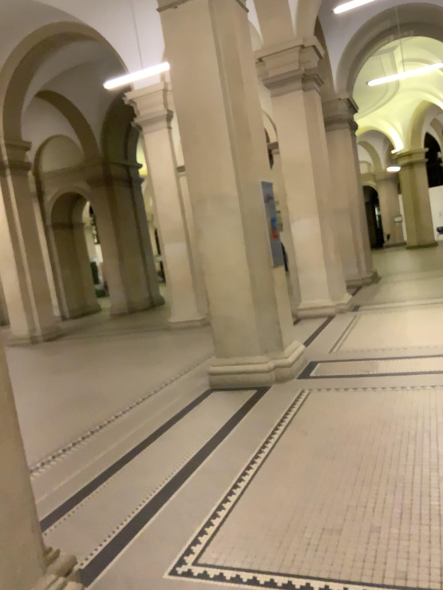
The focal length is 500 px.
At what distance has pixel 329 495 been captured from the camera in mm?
2727

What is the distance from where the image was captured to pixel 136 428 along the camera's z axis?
441 centimetres

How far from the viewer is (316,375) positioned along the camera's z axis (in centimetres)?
498

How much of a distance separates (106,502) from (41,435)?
68.9 inches

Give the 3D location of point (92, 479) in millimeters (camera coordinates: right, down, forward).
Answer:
(-882, 1315, 3410)

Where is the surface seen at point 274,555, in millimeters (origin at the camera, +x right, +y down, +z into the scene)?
(248, 1223, 2268)

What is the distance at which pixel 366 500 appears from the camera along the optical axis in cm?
262

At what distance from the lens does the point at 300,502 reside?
2.70 m

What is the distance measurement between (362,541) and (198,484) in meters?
1.14

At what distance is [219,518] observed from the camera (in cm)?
265

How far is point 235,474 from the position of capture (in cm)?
314

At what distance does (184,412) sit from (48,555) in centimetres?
255

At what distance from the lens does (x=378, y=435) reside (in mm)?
3400

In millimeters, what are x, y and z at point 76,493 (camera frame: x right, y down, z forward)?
(-931, 1322, 3197)

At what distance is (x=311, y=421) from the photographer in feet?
12.6
